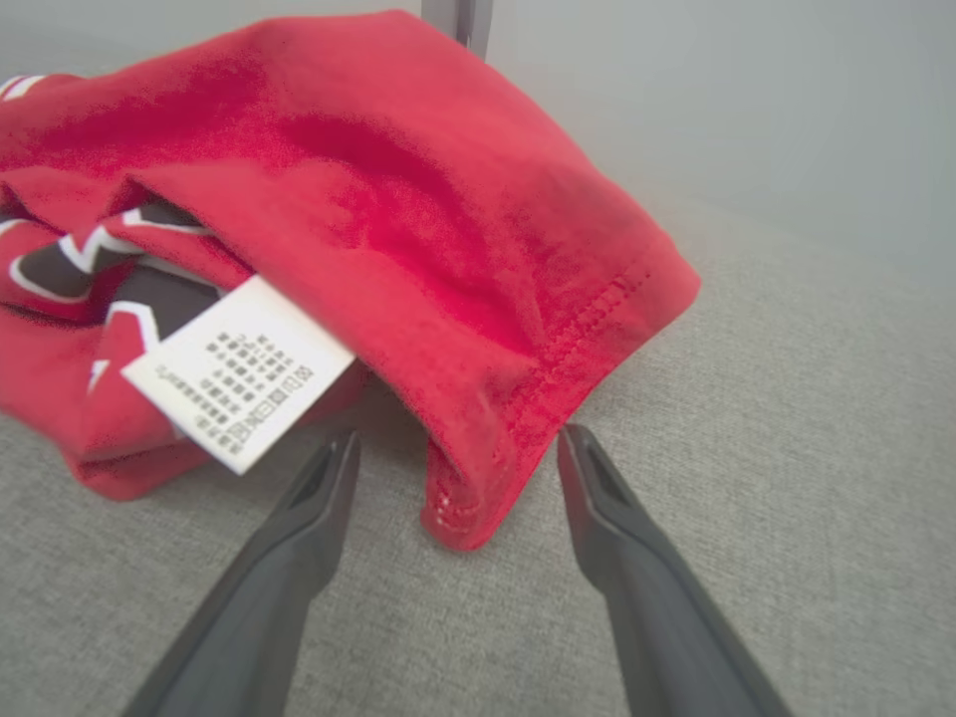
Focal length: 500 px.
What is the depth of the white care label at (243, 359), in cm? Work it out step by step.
Actual size ≈ 3.0 cm
Edges: (178, 429), (296, 305)
Size in the image = √((296 - 178)² + (429 - 305)²) = 171 px
Depth = focal length × actual size / size in the image = 500 × 3.0 / 171 = 8.8 cm
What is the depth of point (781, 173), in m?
0.49
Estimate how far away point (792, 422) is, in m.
0.16
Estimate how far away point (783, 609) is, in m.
0.12
